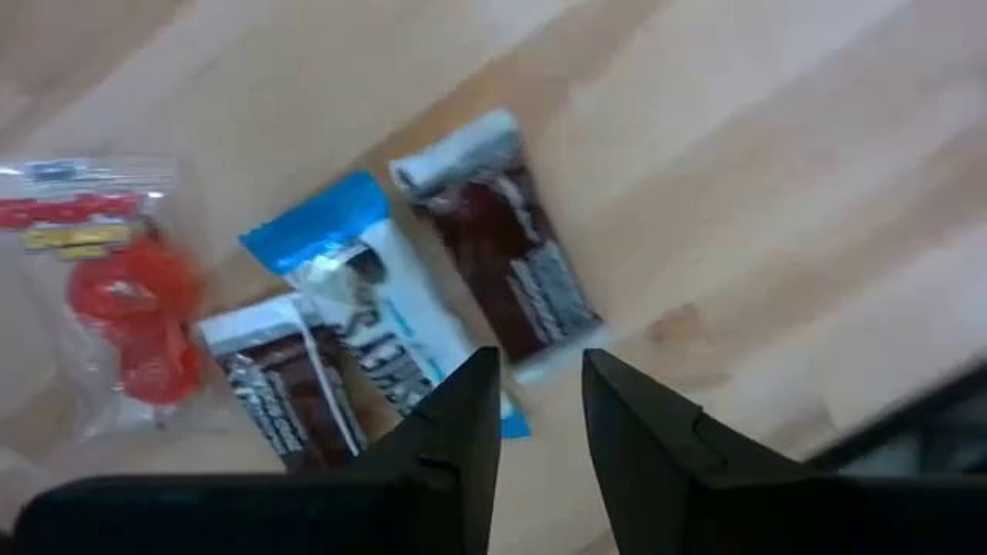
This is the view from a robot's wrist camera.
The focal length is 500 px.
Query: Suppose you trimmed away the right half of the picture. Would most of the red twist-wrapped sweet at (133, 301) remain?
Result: yes
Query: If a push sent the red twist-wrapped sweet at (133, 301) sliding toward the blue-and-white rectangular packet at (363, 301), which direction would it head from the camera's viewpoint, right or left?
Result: right
